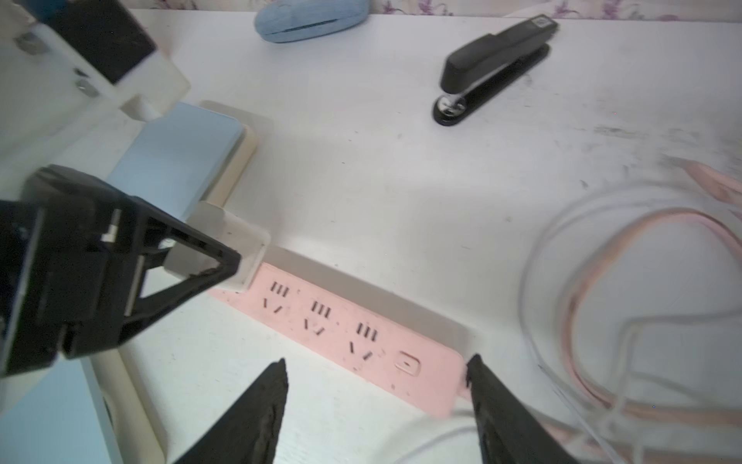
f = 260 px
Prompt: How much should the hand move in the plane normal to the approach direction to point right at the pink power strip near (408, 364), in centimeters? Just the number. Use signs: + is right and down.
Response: (2.5, 8.1)

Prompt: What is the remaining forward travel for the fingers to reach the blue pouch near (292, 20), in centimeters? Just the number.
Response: 36.3

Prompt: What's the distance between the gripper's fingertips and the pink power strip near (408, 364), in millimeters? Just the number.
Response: 109

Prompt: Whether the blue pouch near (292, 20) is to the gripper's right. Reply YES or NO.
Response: NO

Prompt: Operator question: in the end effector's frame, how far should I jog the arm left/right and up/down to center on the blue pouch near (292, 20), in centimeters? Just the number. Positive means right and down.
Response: (-11.2, -16.7)

